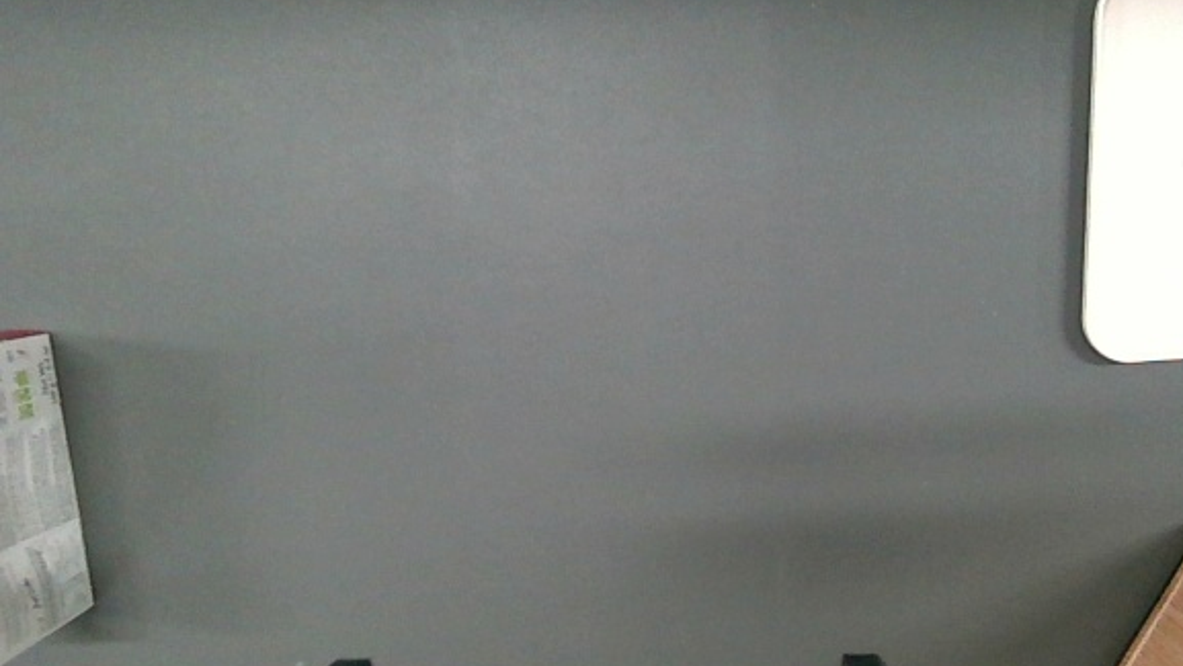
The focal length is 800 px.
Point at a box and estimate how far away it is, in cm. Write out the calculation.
Location: (37, 492)
Endpoints: (47, 335), (47, 636)
Size in the image = 636 − 335 = 301 px
Real size ≈ 22.4 cm
Depth = focal length × real size / size in the image = 800 × 22.4 / 301 = 59.5 cm
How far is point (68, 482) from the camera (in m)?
0.59
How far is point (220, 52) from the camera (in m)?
0.53
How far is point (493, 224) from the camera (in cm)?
55.1
